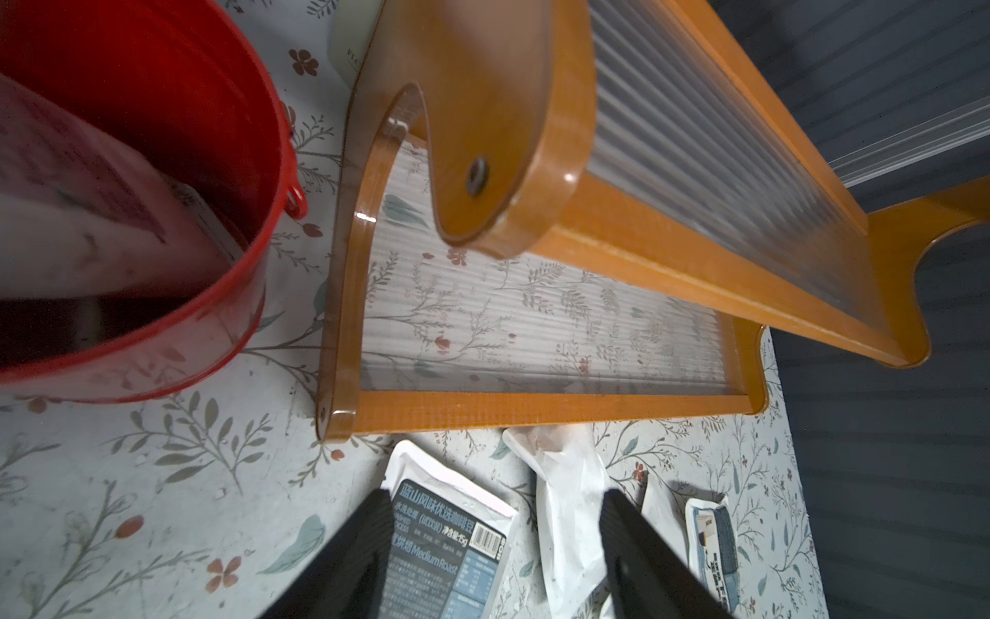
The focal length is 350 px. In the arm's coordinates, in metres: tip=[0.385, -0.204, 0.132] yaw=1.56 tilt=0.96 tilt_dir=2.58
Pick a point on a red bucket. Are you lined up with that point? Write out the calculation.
Red bucket: pixel (156, 69)
Spot straight below the gripper: (361, 466)
Offset right in the picture ≈ -0.097 m
Offset up in the picture ≈ 0.115 m
Picture right, in the arm's axes = (cos(yaw), sin(yaw)) = (cos(1.56), sin(1.56)) = (0.011, 1.000)
Picture up, in the arm's axes = (-sin(yaw), cos(yaw)) = (-1.000, 0.011)
Move = offset right × picture right + offset up × picture up = -0.097 × (0.011, 1.000) + 0.115 × (-1.000, 0.011) = (-0.116, -0.096) m
New position = tip + move = (0.385, -0.204) + (-0.116, -0.096) = (0.269, -0.300) m
Distance to move = √((-0.116)² + (-0.096)²) = 0.151 m
Lined up (within 0.02 m)? 0.151 ≥ 0.02, so no
